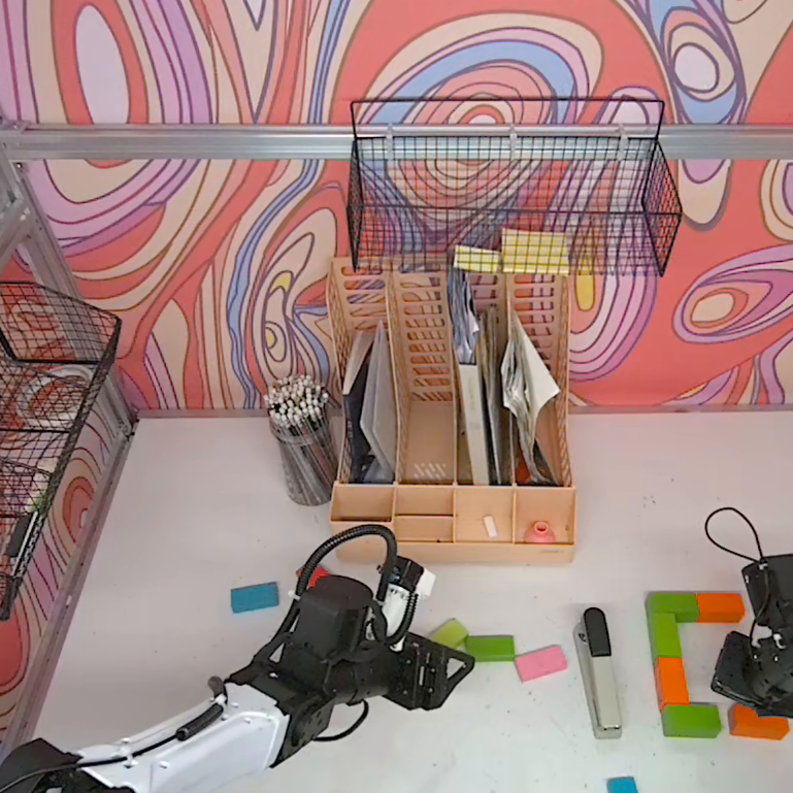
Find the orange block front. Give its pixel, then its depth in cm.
(672, 689), 90.7 cm
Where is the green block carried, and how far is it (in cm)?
(668, 633), 96.5 cm
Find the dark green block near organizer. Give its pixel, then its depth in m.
(678, 720), 0.902 m
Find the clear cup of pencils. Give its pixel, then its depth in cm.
(302, 412), 97.5 cm
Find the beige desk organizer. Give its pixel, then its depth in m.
(459, 380), 0.872 m
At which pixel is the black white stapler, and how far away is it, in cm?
(602, 679), 90.3 cm
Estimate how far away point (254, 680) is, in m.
0.652
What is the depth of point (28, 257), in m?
1.001
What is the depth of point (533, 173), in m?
0.979
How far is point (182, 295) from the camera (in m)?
1.095
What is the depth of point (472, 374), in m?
0.866
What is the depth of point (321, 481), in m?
1.077
